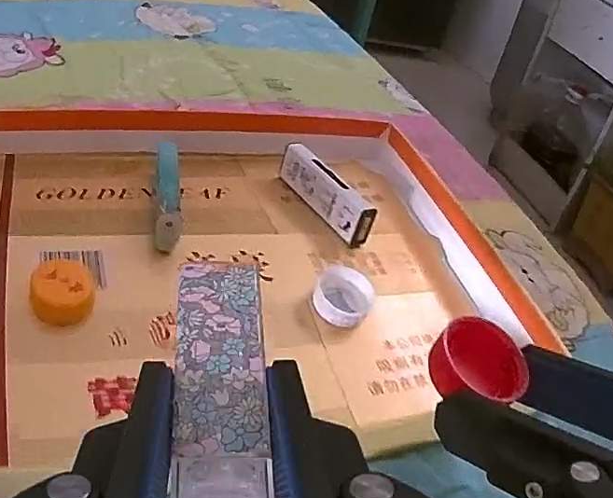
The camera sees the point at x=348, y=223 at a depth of 0.327 m.
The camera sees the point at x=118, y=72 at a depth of 0.434 m.
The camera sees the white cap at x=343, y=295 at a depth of 0.293 m.
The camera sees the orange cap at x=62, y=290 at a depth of 0.230 m.
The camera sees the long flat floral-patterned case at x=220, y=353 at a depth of 0.120 m.
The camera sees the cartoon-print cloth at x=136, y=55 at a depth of 0.469 m.
